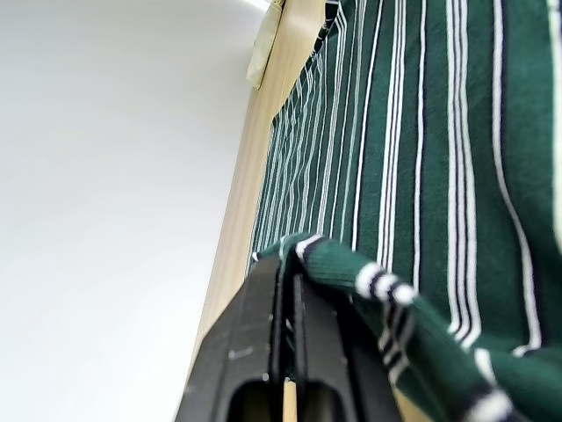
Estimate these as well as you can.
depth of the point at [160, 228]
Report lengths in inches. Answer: 25.0
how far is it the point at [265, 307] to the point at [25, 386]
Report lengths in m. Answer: 0.683
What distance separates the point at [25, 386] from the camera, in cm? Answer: 47.7
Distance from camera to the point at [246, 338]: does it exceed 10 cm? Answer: no
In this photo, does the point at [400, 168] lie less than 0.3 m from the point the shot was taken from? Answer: yes
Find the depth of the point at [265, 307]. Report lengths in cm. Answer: 6.5
